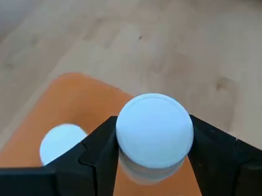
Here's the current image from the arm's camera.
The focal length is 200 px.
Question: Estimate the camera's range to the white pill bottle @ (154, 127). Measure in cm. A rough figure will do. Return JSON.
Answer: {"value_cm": 9}

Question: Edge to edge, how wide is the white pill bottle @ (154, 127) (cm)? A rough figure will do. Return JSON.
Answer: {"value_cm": 3}

